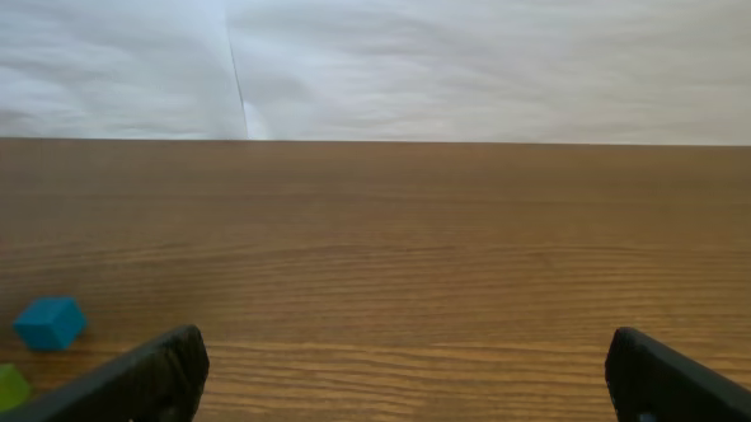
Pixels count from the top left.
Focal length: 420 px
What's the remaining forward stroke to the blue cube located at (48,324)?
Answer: 14.5 centimeters
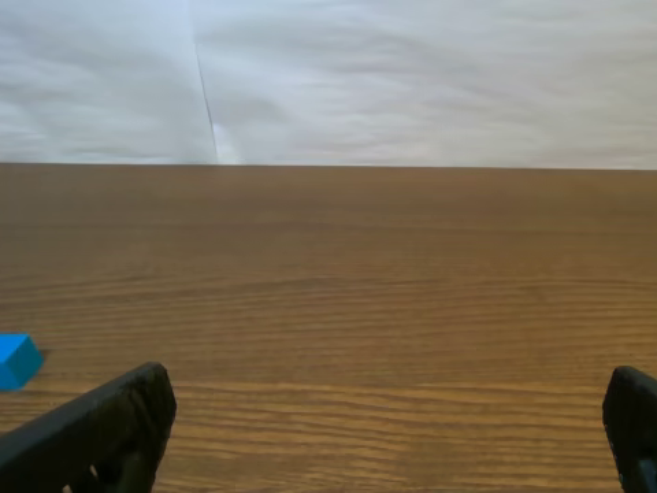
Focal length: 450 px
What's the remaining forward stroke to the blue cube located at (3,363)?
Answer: 14.5 centimeters
